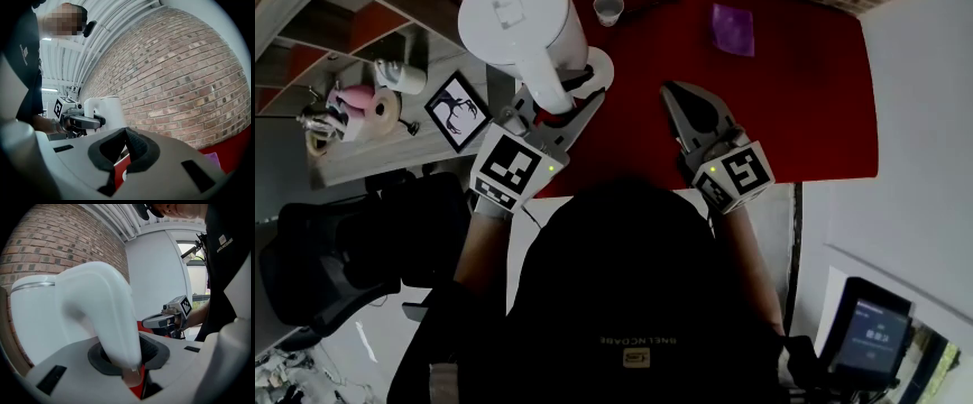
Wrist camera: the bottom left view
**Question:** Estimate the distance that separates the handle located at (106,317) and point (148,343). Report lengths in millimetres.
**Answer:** Approx. 60 millimetres

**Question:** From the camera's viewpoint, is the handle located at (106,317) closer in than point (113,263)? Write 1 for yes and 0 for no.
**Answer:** 1

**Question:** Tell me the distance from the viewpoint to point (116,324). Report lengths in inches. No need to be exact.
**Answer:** Approx. 2 inches

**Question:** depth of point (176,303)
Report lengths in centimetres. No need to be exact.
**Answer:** Approx. 17 centimetres

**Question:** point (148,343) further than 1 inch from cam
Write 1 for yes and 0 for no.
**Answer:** 1

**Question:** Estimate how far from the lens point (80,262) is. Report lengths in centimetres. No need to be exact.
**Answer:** Approx. 34 centimetres

